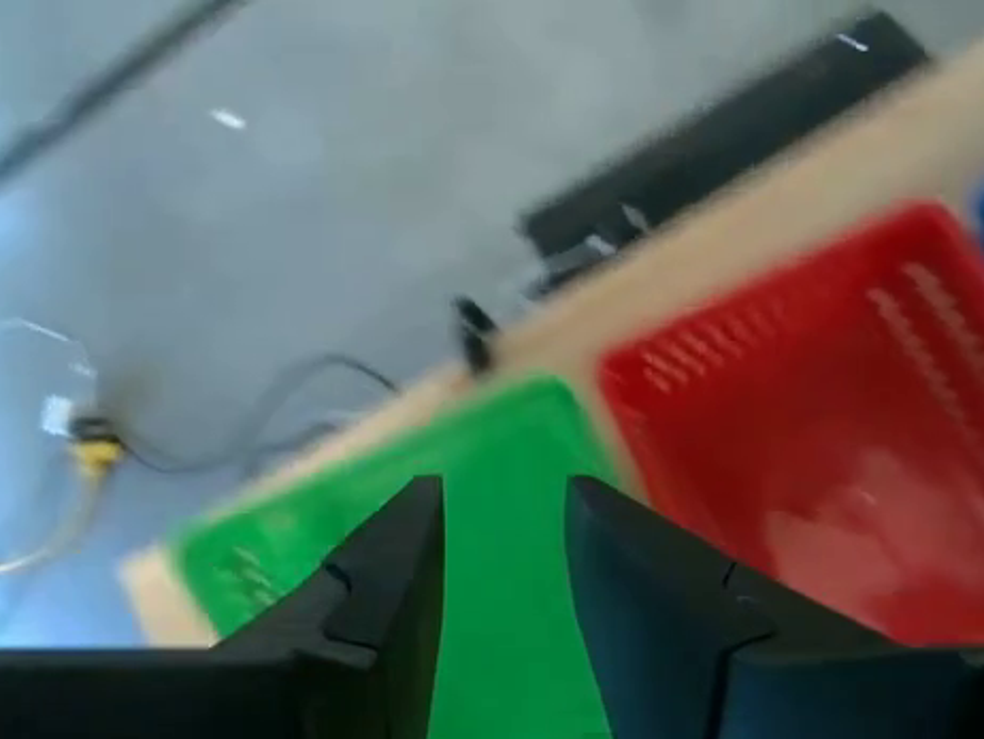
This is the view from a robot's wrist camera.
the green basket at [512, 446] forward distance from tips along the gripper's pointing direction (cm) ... 16
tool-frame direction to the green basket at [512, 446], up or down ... down
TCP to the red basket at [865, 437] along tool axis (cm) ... 13
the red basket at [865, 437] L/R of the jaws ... right
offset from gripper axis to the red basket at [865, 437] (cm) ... 14 to the right and 5 down
